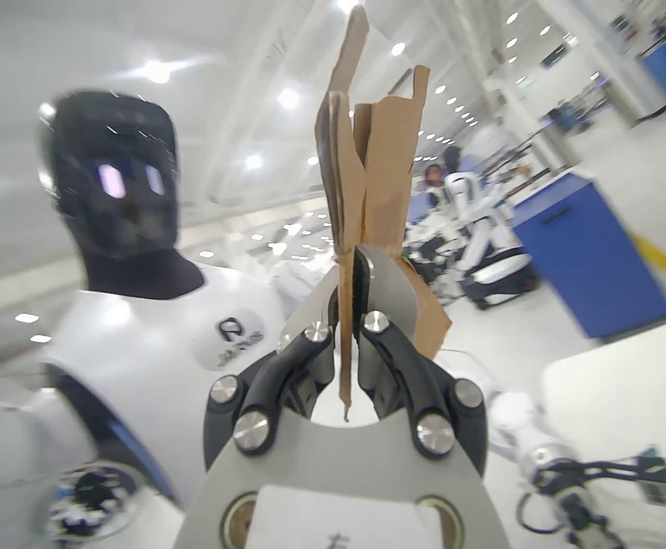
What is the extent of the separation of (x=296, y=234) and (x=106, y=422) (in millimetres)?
5680

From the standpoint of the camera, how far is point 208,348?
0.294 m

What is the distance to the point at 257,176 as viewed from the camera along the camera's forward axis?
192.86 inches

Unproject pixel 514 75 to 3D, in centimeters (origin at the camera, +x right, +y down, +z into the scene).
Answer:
(364.3, -392.9, 500.6)

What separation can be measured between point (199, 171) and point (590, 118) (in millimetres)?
6808

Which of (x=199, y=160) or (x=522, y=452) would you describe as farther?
(x=199, y=160)

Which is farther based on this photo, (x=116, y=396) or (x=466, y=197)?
(x=466, y=197)

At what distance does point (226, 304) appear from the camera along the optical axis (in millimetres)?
342

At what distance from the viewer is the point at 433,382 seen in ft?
0.225

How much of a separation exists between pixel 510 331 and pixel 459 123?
5.814 meters

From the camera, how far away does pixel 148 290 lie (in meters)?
0.322

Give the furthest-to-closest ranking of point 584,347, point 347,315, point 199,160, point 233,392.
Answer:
point 199,160 > point 584,347 > point 347,315 > point 233,392

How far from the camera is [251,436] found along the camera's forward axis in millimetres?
55

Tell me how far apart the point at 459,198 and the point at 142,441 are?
2.547 m

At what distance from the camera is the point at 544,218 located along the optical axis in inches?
46.05

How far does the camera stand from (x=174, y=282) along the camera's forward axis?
0.343m

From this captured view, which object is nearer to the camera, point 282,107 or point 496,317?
point 496,317

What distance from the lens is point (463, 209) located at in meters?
2.323

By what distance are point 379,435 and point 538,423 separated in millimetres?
463

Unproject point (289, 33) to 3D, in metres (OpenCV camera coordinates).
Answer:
(-0.667, -3.016, 3.130)

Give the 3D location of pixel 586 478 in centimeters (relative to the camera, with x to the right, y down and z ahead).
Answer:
(30.2, 26.5, 27.7)

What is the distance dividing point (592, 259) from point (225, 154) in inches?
180.64

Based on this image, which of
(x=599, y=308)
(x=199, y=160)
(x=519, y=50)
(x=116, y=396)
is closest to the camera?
(x=116, y=396)
